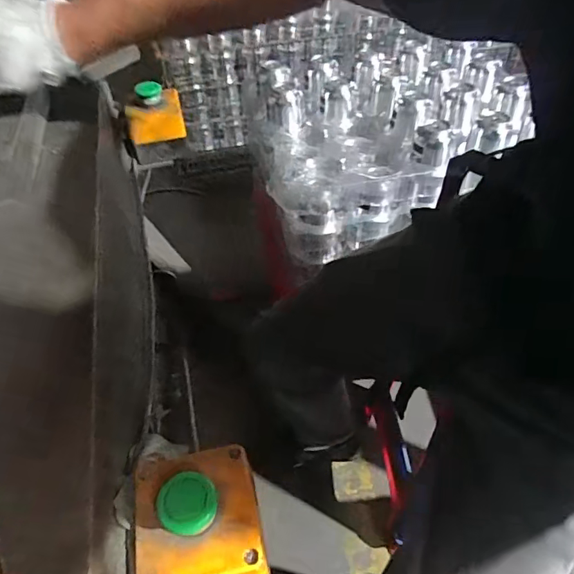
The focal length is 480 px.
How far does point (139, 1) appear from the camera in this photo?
0.39 metres

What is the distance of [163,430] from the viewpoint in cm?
109.0

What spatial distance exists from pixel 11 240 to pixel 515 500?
0.52 meters

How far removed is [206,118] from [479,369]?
1.28m

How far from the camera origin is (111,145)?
0.62 meters

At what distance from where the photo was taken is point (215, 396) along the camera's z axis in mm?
1092

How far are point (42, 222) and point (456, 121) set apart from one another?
2.484ft

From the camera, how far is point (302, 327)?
2.032 feet

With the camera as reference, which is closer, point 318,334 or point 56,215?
point 56,215

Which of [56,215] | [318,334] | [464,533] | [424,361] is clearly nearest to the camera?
[56,215]

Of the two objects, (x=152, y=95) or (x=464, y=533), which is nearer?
(x=464, y=533)

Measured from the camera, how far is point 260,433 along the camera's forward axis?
3.583 ft

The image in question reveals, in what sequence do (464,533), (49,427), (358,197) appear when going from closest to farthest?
(49,427) → (464,533) → (358,197)

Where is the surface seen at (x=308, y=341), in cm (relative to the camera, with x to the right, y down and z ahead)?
(2.8, 7.4, 62.4)

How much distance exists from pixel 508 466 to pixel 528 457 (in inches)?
0.85

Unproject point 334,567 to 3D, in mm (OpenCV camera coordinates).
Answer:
(92, 544, 890)

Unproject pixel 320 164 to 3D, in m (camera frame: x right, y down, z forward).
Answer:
(0.061, -0.223, 0.904)

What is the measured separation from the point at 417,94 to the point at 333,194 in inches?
10.20

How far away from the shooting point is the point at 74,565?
228 millimetres

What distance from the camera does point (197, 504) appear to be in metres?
0.26

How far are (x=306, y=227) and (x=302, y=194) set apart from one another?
6.2 cm

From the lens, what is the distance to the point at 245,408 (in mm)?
1103

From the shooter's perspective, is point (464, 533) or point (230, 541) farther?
point (464, 533)
